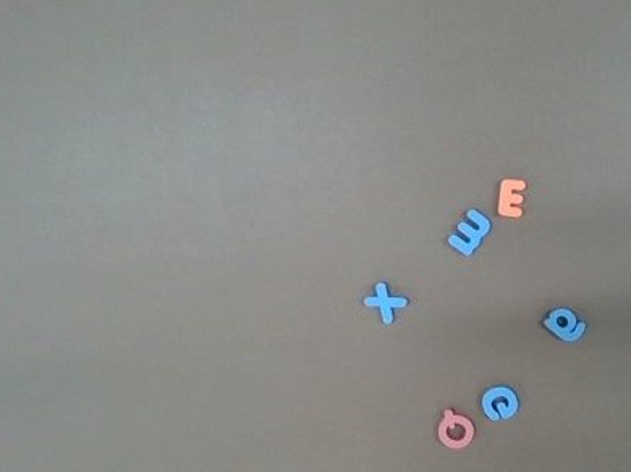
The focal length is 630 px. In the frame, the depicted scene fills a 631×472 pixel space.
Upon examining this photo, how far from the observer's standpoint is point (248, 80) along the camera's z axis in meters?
0.572

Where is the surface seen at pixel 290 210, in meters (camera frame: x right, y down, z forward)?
(-0.021, -0.022, 0.576)

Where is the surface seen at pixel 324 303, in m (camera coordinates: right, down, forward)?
(0.009, 0.062, 0.578)

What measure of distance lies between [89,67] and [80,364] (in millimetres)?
274

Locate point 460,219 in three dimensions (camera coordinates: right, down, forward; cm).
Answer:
(12.9, -1.5, 55.1)

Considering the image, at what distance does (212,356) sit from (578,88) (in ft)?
1.343

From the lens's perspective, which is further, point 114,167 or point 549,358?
point 114,167

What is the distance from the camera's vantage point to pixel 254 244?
584 millimetres

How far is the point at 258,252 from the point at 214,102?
138 millimetres

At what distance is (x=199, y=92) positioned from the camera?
58.0 cm

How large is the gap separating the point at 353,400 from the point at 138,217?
10.22 inches

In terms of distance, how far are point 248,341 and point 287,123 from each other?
20.3 centimetres

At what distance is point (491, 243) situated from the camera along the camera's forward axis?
0.549 meters

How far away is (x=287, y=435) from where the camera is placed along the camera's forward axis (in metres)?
0.596

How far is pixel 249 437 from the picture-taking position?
0.602 meters

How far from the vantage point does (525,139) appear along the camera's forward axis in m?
0.536

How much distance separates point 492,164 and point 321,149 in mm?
152

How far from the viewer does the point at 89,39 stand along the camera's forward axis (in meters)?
0.592

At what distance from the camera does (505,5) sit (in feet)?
1.739

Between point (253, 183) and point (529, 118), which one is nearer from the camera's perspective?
point (529, 118)

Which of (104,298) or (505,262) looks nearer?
(505,262)
